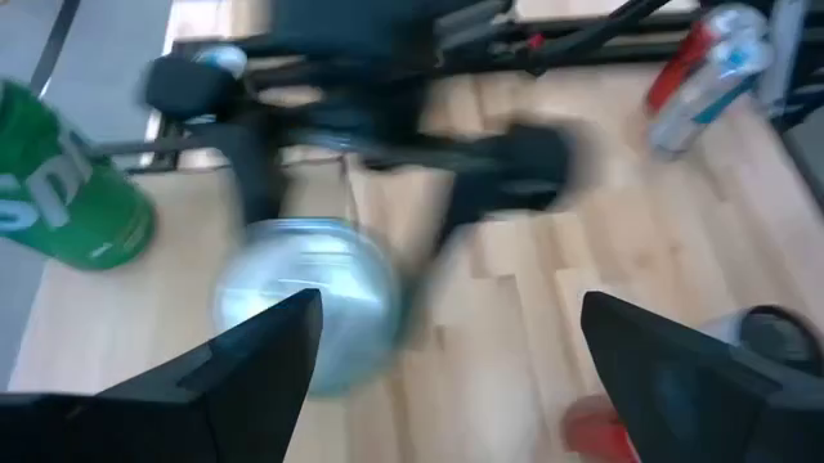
> How far in the gripper's pointing direction does the green can at (x=75, y=211) lie beyond the fingertips? [cm] Answer in JSON.
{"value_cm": 10.9}
> Operator question: is the green can at (x=75, y=211) to the gripper's left in this view? Answer in JSON.
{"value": true}
